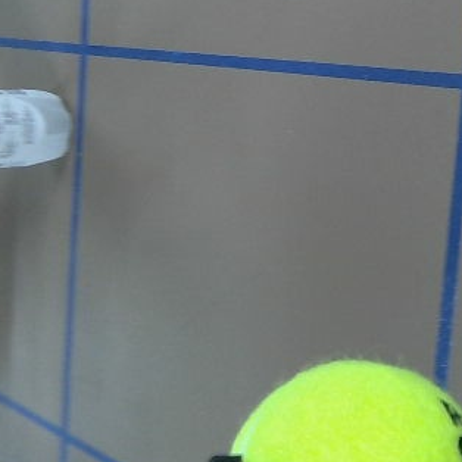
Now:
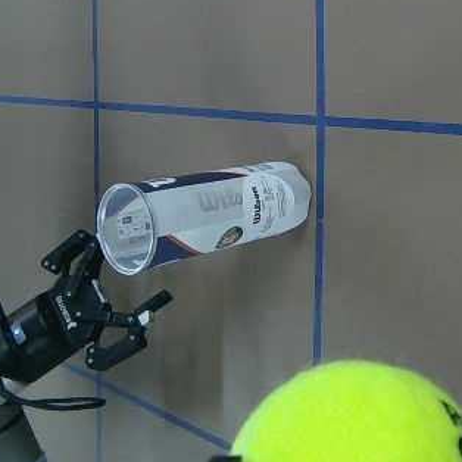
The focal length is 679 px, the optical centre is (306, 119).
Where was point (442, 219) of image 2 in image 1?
[182, 153]
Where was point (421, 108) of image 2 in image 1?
[170, 36]
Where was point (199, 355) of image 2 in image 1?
out of view
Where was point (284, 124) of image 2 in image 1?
[52, 53]
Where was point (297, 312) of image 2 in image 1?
[56, 250]
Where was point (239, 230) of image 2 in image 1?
out of view
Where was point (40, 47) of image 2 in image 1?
out of view
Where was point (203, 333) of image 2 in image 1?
out of view
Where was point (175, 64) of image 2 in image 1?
out of view
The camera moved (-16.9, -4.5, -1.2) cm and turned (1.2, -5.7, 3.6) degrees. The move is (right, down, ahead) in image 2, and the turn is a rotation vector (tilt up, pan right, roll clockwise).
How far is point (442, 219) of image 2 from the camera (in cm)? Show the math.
In image 1: (182, 153)
Lens distortion: small
Without the rotation = (182, 153) rotated by (-1.2, 5.7, -3.6) degrees = (253, 172)
Parallax in x = 253 - 442 = -189 px
Pixels from centre = 253 - 306 = -53 px
Depth = (focal length * move right - pixels from centre * move ahead) / parallax = (679 * (-16.9) - (-53) * (-1.2)) / (-189) = (-11475.1 - 63.6) / (-189) = -11538.7 / (-189) = 61.1 cm
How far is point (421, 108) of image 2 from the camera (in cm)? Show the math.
In image 1: (170, 36)
Lens distortion: small
Without the rotation = (170, 36) rotated by (-1.2, 5.7, -3.6) degrees = (235, 58)
Parallax in x = 235 - 421 = -186 px
Pixels from centre = 235 - 306 = -71 px
Depth = (focal length * move right - pixels from centre * move ahead) / parallax = (679 * (-16.9) - (-71) * (-1.2)) / (-186) = (-11475.1 - 85.2) / (-186) = -11560.3 / (-186) = 62.2 cm
